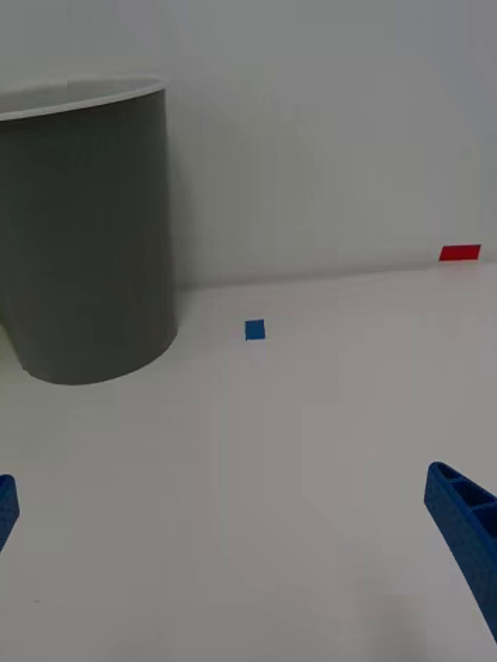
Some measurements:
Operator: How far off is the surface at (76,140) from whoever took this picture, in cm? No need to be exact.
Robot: 36 centimeters.
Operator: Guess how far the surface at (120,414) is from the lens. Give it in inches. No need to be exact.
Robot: 17 inches.
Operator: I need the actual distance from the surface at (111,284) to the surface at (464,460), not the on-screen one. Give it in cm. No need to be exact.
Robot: 29 centimeters.
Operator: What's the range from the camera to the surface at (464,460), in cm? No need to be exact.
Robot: 37 centimeters.
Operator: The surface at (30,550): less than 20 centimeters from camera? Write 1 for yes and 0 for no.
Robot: 0
